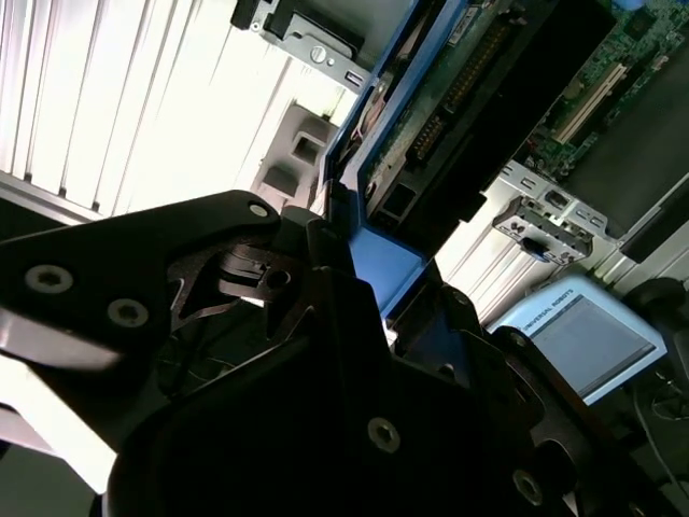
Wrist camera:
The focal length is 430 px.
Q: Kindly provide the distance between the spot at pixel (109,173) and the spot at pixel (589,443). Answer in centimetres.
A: Estimated: 53.7 centimetres.
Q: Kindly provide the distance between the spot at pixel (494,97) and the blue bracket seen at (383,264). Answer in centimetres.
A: Estimated: 5.5 centimetres.
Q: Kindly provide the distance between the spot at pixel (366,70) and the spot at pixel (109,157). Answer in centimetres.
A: Estimated: 35.5 centimetres.
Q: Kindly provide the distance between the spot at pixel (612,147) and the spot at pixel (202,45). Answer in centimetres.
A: Estimated: 42.2 centimetres.
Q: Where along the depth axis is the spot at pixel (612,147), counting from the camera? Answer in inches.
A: Approximately 16.7 inches.
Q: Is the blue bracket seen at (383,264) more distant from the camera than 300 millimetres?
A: no
